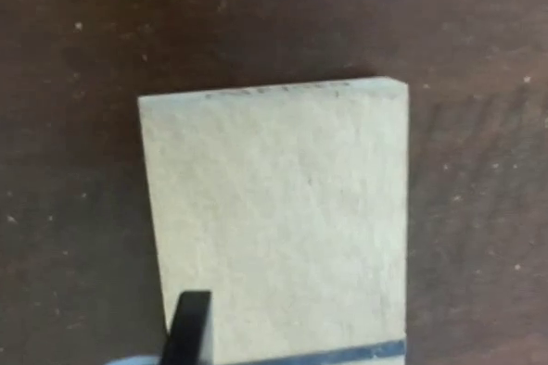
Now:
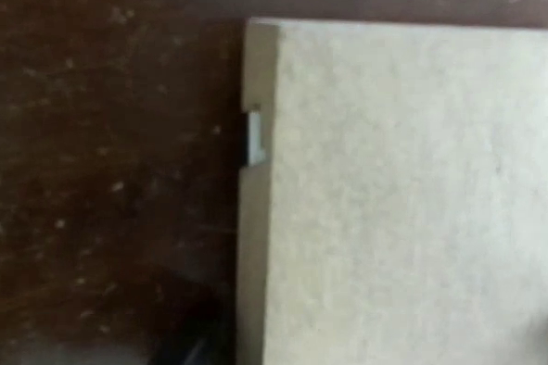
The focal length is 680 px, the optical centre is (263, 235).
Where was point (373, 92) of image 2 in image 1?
[215, 139]
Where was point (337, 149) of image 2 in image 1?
[197, 174]
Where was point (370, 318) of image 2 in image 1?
[235, 277]
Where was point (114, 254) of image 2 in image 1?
[84, 236]
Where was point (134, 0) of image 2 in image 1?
[85, 86]
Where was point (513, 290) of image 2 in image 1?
[341, 262]
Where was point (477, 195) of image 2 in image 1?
[301, 199]
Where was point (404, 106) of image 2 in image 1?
[239, 147]
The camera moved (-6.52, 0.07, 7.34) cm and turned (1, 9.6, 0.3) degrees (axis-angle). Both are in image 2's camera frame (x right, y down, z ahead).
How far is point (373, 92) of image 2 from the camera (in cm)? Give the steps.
In image 1: (215, 139)
Lens distortion: small
With the camera's turn undone = (215, 139) rotated by (-1, -9.6, -0.3) degrees = (98, 149)
Parallax in x = 98 - 373 = -275 px
Pixels from centre = 98 - 263 = -165 px
Depth = (focal length * move right - pixels from centre * move ahead) / parallax = (680 * (-6.52) - (-165) * 7.34) / (-275) = (-4433.6 - (-1211.1)) / (-275) = -3222.5 / (-275) = 11.7 cm
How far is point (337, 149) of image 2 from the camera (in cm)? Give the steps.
In image 1: (197, 174)
Lens distortion: small
With the camera's turn undone = (197, 174) rotated by (-1, -9.6, -0.3) degrees = (79, 185)
Parallax in x = 79 - 337 = -258 px
Pixels from centre = 79 - 263 = -184 px
Depth = (focal length * move right - pixels from centre * move ahead) / parallax = (680 * (-6.52) - (-184) * 7.34) / (-258) = (-4433.6 - (-1350.56)) / (-258) = -3083.04 / (-258) = 11.9 cm
